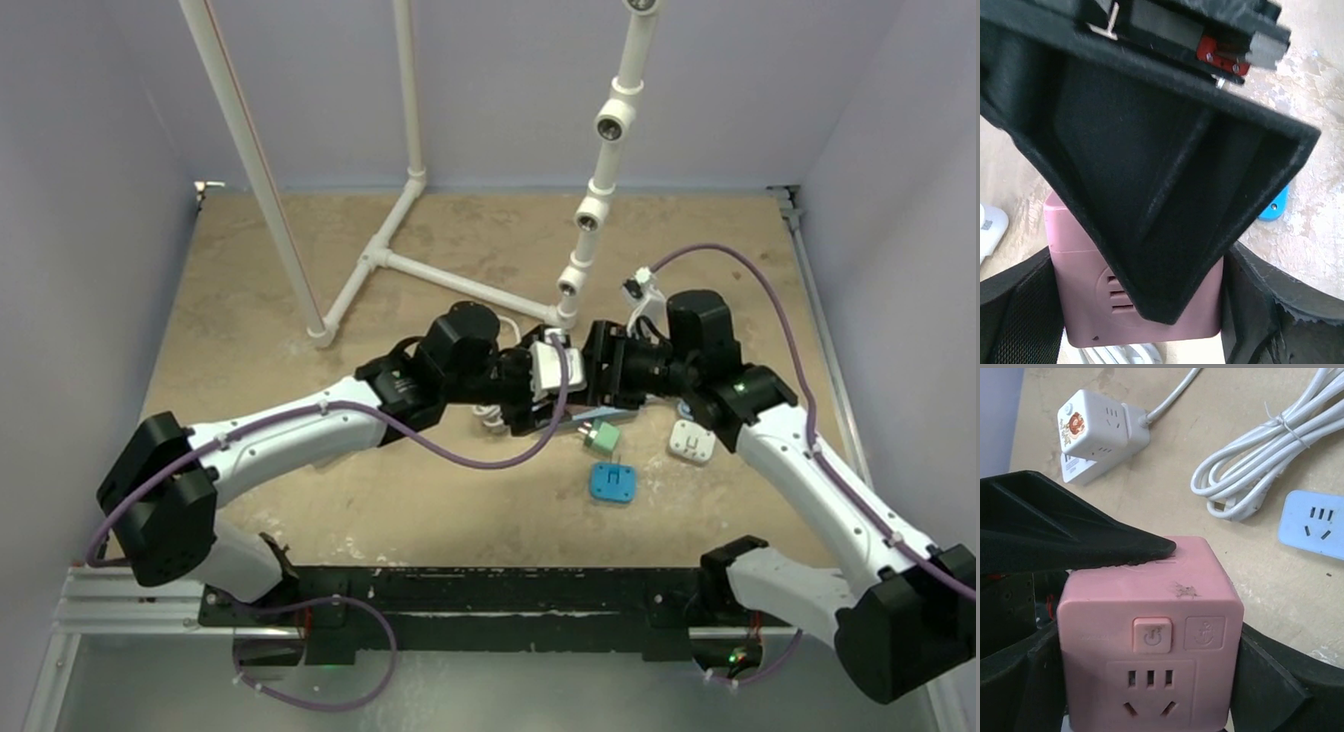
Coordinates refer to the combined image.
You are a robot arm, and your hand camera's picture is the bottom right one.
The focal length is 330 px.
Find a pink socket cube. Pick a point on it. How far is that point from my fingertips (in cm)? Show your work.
Where the fingertips would meet: pixel (1146, 612), depth ~ 14.8 cm
Pink socket cube: pixel (1150, 648), depth ~ 9.5 cm
Ahead = object depth - fingertip depth = 9.5 - 14.8 = -5.3 cm
Right of the fingertips ~ 0.2 cm
Down from the fingertips ~ 0.1 cm
Straight-line distance = sqrt(ahead**2 + right**2 + down**2) = sqrt((-5.3)**2 + 0.2**2 + 0.1**2) = 5.3 cm
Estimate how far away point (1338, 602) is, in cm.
26.0
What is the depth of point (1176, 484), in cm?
37.5
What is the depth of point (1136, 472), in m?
0.42
